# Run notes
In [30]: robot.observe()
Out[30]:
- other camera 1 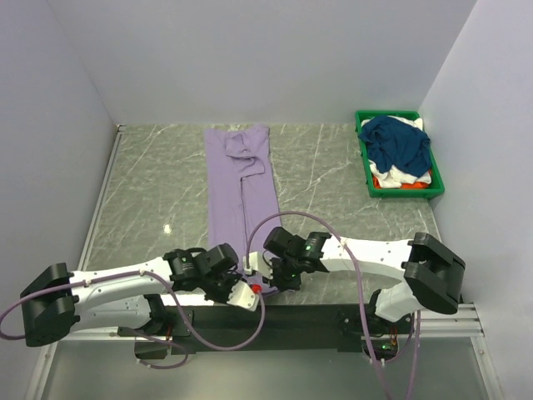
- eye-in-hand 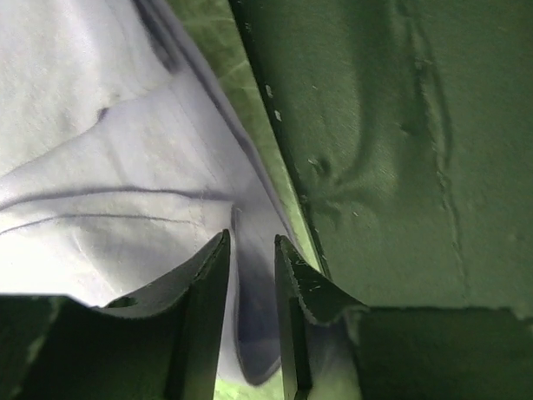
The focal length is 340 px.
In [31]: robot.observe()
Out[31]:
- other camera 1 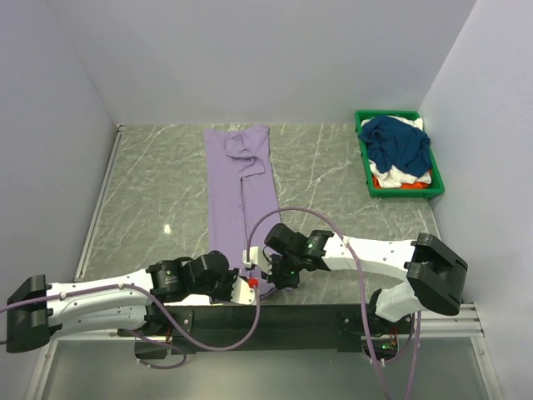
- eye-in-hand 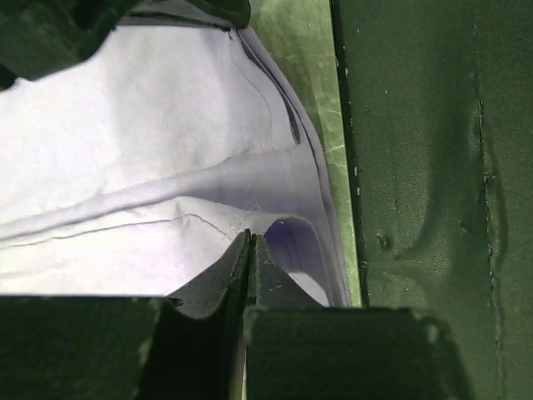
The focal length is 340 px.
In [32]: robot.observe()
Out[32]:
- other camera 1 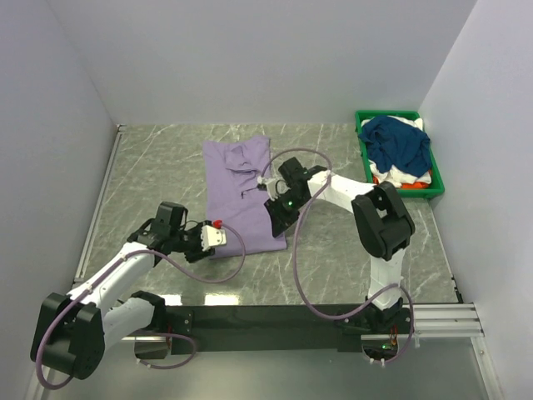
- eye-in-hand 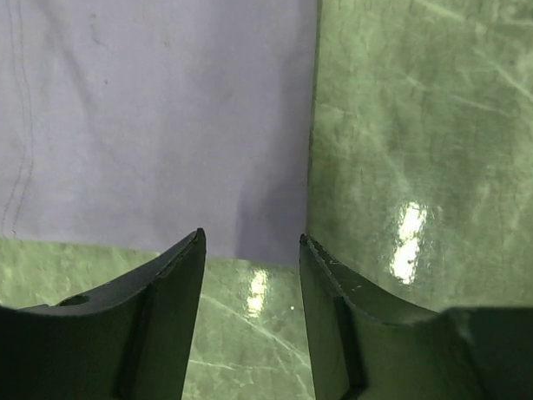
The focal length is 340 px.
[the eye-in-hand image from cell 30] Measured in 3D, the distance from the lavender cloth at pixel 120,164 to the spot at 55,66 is 51 millimetres.
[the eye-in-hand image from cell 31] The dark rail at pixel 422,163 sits 172 millimetres from the camera.
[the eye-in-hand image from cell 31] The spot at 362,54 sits 176 millimetres from the camera.
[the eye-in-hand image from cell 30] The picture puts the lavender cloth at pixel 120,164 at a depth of 164 millimetres.
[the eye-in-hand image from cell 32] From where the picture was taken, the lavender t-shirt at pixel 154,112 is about 203 millimetres away.
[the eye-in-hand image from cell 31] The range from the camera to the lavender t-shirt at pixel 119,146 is 229 millimetres.
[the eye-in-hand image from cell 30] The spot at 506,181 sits 147 millimetres from the camera.
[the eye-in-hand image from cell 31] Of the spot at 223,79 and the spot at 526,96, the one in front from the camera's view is the spot at 526,96.
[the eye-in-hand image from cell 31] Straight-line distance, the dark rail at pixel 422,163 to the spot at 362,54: 65 millimetres.
